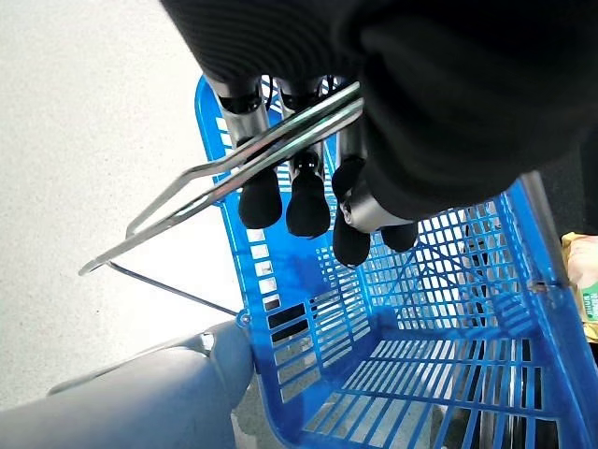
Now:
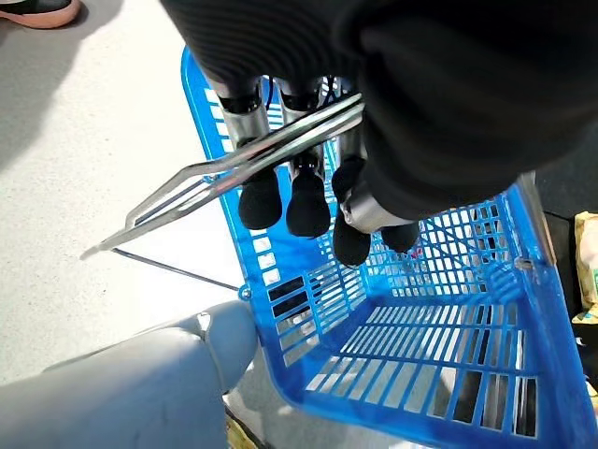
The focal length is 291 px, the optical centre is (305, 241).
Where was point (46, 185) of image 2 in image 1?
[43, 204]
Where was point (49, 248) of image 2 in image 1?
[44, 267]
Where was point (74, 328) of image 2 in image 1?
[65, 350]
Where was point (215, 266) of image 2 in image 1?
[211, 285]
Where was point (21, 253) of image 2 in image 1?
[15, 273]
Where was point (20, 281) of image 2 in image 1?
[12, 300]
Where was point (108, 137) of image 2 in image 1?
[108, 157]
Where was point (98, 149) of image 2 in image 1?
[97, 168]
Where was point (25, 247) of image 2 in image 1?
[19, 266]
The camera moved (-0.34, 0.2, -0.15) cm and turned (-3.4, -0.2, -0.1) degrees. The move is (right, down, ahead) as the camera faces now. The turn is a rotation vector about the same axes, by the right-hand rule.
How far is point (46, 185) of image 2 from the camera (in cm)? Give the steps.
Same point in image 1: (43, 204)
Lens distortion: small
Without the rotation = (43, 204) rotated by (3.4, 0.2, 0.1) degrees = (42, 186)
Shift in x = 42 - 46 = -4 px, too small to triangulate
Estimated depth ≈ 49.0 cm
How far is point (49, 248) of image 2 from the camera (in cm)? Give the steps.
Same point in image 1: (44, 267)
Lens distortion: small
Without the rotation = (44, 267) rotated by (3.4, 0.2, 0.1) degrees = (47, 249)
Shift in x = 47 - 49 = -2 px, too small to triangulate
Estimated depth ≈ 48.0 cm
